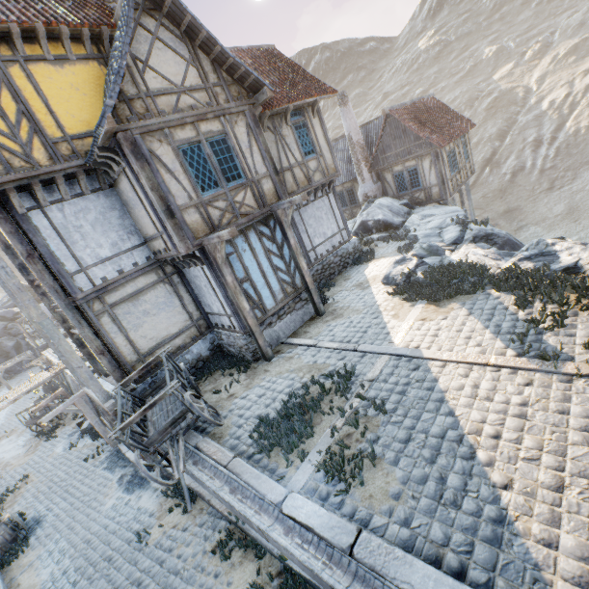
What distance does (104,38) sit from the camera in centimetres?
844

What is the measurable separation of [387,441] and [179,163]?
26.3 ft

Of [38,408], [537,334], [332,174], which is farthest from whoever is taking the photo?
[38,408]

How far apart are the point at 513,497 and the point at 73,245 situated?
10.7 m

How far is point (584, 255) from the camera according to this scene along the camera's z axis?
7.43 meters

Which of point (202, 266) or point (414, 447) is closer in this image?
point (414, 447)

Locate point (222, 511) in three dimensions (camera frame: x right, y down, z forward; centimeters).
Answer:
(-166, 500, 707)

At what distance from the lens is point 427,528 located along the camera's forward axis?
3923mm

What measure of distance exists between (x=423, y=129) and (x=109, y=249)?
17.8 meters

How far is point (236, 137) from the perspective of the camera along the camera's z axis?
9.10 m

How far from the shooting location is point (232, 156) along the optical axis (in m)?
9.07

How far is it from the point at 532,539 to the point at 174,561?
7.26 metres

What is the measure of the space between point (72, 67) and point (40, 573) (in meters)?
14.6

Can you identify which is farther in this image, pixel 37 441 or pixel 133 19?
pixel 37 441

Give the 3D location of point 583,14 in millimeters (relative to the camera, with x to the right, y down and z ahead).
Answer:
(45496, -43952, 48380)

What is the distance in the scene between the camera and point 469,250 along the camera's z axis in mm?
10256

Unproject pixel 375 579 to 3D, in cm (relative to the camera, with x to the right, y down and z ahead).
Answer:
(97, 341, 362)

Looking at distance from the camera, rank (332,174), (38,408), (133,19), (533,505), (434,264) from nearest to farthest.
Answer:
1. (533,505)
2. (133,19)
3. (434,264)
4. (332,174)
5. (38,408)

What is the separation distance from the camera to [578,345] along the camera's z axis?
5512 millimetres

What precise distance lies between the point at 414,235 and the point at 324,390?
9.97 metres

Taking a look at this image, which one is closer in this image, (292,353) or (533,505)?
(533,505)

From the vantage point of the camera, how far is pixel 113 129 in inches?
265

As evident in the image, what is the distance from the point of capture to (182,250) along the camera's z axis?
8177 mm
